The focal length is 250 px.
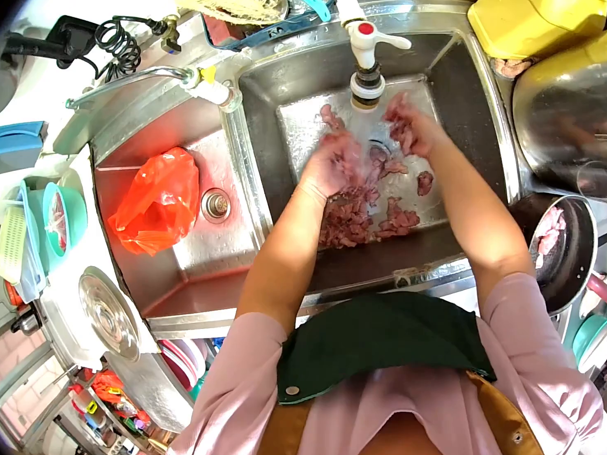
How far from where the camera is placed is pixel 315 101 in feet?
2.140

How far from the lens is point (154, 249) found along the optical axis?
51.8cm

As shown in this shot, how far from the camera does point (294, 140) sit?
2.235ft

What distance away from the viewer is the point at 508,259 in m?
0.240

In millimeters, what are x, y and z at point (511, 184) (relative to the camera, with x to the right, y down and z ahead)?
(392, -89, 356)

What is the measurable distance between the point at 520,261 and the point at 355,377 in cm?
25.0

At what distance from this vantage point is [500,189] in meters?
0.387

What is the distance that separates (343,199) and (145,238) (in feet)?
1.701

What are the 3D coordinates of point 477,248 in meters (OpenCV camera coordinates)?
(0.232, 0.026, 0.282)

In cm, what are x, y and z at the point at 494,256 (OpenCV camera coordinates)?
(24.4, 3.6, 25.7)

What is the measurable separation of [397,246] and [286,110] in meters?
0.497

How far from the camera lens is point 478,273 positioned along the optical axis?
0.928 ft

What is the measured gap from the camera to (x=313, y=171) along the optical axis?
1.336 ft

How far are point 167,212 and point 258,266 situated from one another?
0.612 meters

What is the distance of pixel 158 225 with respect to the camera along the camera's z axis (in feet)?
2.494

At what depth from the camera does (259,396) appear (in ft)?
0.611

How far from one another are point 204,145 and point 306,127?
0.330 meters
